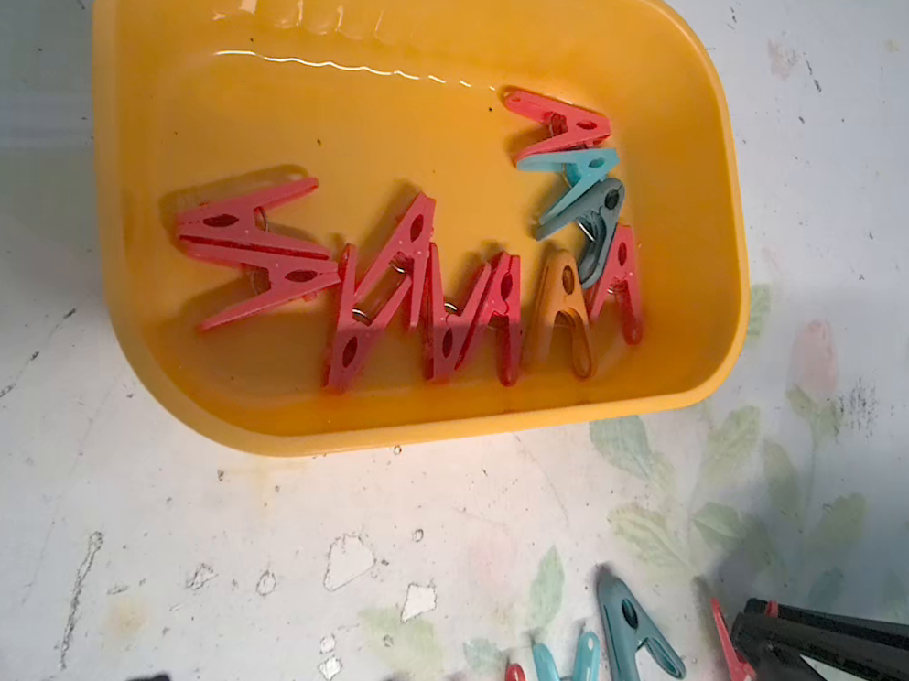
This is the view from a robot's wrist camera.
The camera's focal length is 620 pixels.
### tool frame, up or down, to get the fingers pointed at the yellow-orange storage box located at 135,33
up

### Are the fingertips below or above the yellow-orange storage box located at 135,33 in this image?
below

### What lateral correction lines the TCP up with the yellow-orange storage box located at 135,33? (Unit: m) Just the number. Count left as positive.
0.101

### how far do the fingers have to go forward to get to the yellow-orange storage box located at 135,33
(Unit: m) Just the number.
0.146

